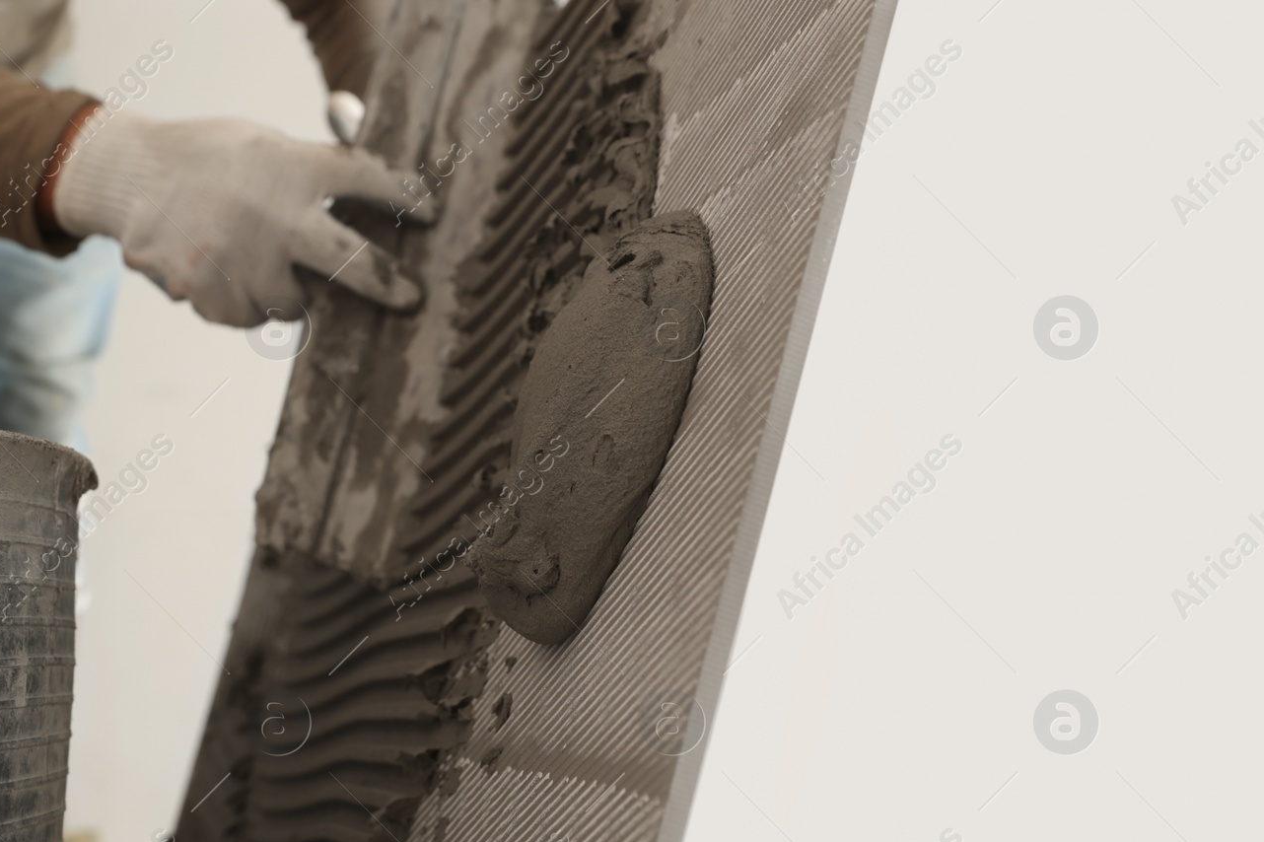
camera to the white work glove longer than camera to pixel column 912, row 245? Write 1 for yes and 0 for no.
1
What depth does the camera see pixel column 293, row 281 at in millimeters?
858 millimeters
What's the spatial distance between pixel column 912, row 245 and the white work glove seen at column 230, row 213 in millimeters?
400 millimeters
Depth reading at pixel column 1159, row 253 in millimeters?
561 millimeters
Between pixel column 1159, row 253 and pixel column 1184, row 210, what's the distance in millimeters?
17 millimeters
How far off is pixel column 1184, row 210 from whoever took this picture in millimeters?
563 millimeters
